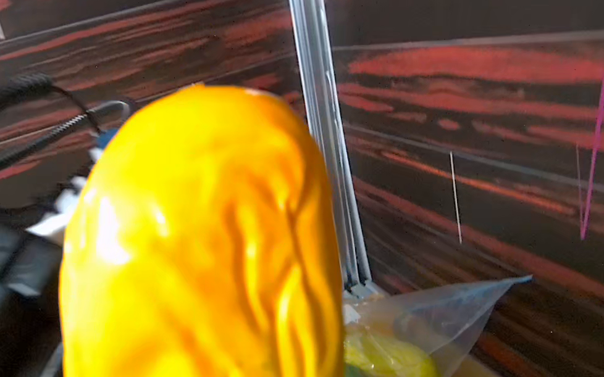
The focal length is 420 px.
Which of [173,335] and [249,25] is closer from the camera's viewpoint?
[173,335]

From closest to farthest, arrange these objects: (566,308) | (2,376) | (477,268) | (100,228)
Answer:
(100,228) < (2,376) < (566,308) < (477,268)

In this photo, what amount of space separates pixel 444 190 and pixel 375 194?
13.9 cm

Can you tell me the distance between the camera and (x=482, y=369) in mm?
581

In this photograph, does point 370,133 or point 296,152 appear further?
point 370,133

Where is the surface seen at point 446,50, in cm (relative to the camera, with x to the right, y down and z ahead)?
(14.1, -13.4, 47.3)

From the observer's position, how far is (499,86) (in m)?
0.44

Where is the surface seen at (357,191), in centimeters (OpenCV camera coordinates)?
(8.2, 0.4, 72.2)

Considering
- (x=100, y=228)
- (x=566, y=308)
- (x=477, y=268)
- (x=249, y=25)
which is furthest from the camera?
(x=249, y=25)

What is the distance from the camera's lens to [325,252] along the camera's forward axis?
0.07 metres

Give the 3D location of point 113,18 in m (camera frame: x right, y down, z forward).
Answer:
(-0.252, -0.215, 0.511)

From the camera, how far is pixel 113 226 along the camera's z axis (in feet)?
0.19

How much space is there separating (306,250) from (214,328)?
0.059ft

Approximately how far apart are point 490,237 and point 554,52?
19.7 centimetres

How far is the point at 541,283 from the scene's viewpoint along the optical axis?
1.570 ft

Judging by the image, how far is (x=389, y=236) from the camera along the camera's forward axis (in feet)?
2.25

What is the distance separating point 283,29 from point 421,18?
228 mm

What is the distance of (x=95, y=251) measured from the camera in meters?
0.06

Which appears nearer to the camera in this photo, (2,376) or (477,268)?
(2,376)

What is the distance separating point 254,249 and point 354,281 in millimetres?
738

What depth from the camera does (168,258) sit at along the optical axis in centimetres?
5.9

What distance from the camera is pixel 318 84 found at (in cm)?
67.0

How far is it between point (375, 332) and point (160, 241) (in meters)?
0.41
